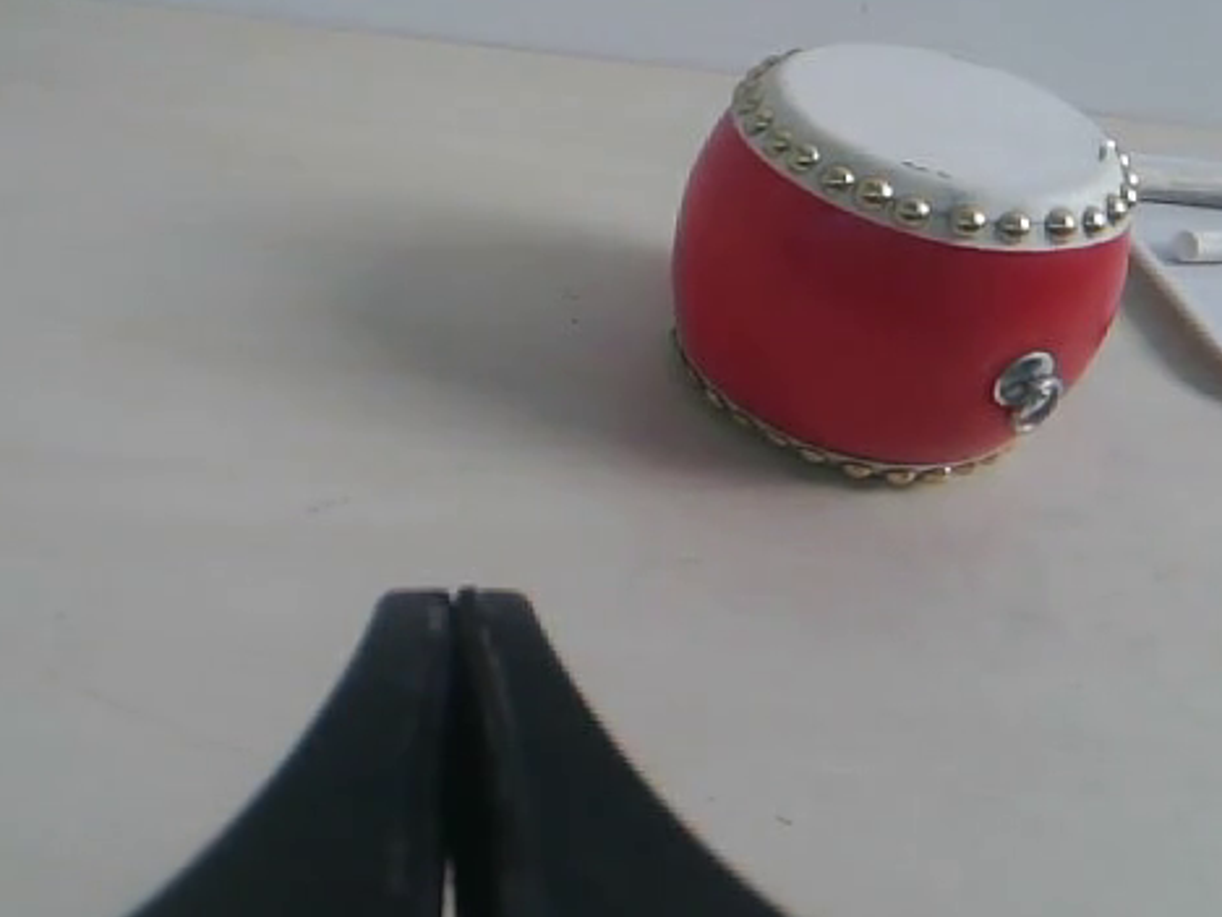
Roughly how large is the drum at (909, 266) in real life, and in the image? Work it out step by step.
Physical span: about 12.9 cm
Endpoints: (689, 176), (1097, 344)
Apparent span = sqrt((1097 - 689)^2 + (344 - 176)^2) = 441 px
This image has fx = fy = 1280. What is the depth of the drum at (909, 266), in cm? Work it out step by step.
Depth = focal length * physical span / apparent span = 1280 * 12.9 / 441 = 37.4 cm
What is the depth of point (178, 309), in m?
0.447
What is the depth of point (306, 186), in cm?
52.6
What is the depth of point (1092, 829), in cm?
31.6
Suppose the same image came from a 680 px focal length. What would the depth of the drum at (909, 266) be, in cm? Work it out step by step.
Depth = focal length * physical span / apparent span = 680 * 12.9 / 441 = 19.9 cm
